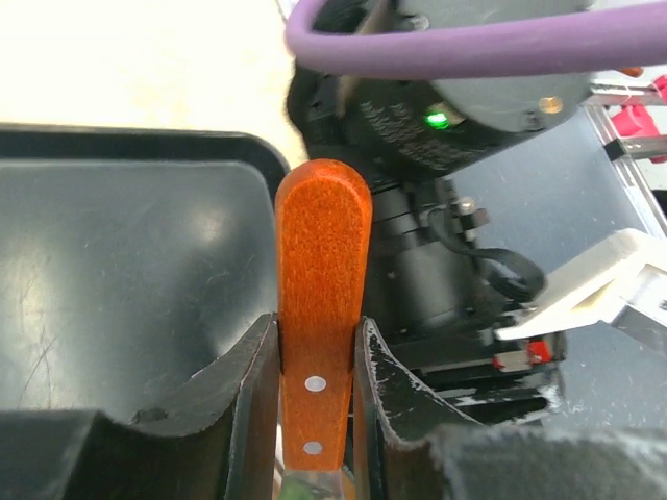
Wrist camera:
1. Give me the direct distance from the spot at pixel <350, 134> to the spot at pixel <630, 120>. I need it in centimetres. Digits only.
80.1
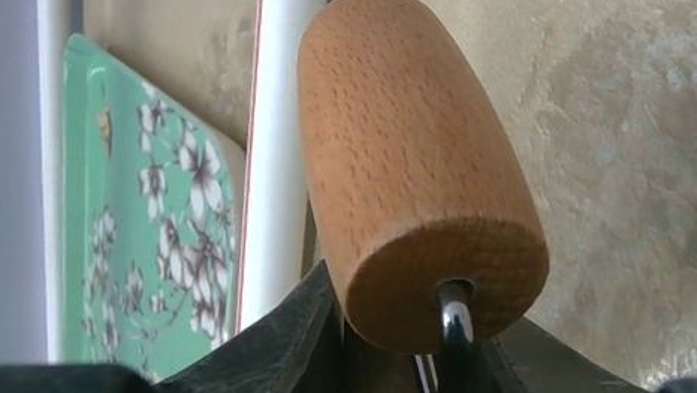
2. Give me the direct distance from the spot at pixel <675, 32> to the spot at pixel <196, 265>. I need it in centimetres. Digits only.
29.0
